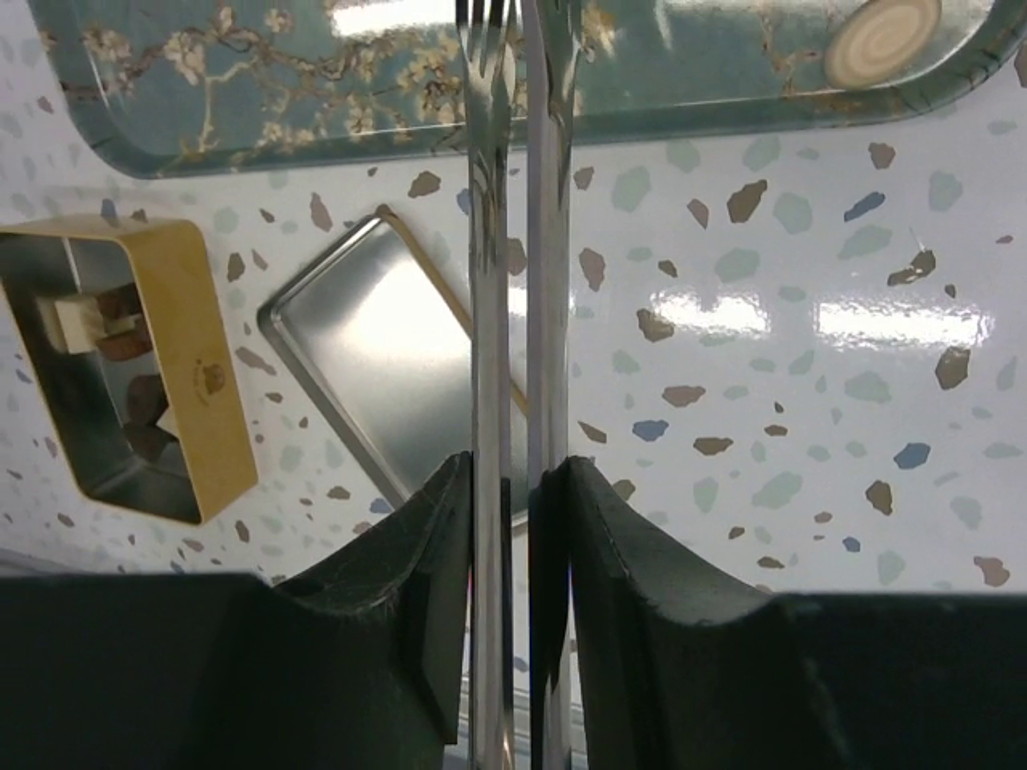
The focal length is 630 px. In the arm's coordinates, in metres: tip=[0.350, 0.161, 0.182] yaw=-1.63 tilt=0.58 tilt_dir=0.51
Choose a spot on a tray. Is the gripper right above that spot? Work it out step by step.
Tray: pixel (369, 328)
Where the gripper would land: (520, 470)
Offset right in the image ≈ -0.154 m
Offset up in the image ≈ -0.029 m (as if seen from straight overhead; perspective puts the point's pixel above the landing spot)
Image right, in the arm's axes = (cos(yaw), sin(yaw)) = (cos(-1.63), sin(-1.63)) = (-0.059, -0.998)
Image up, in the arm's axes = (-sin(yaw), cos(yaw)) = (0.998, -0.059)
Move = offset right × image right + offset up × image up = -0.154 × (-0.059, -0.998) + (-0.029) × (0.998, -0.059) = (-0.020, 0.155) m
New position = tip + move = (0.350, 0.161) + (-0.020, 0.155) = (0.330, 0.316) m
Distance to move = √((-0.020)² + 0.155²) = 0.156 m
Lined up (within 0.02 m)? 0.156 ≥ 0.02, so no
